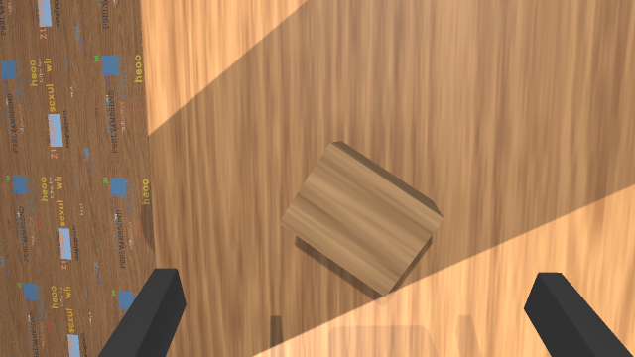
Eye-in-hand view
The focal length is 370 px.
Less than 300 cm from the camera: is that where the point at 145,211 is?
Answer: Yes
How much more depth does the point at 252,27 have than the block @ 361,216, in centimeters?
Answer: 4.8
Is the point at 4,96 or is the point at 448,216 the farther one from the camera?
Answer: point at 4,96
Which is the closer of the two, the point at 309,279 or the point at 40,129?
Answer: point at 309,279
Less than 40 cm between the lens and the point at 561,235?
Answer: Yes
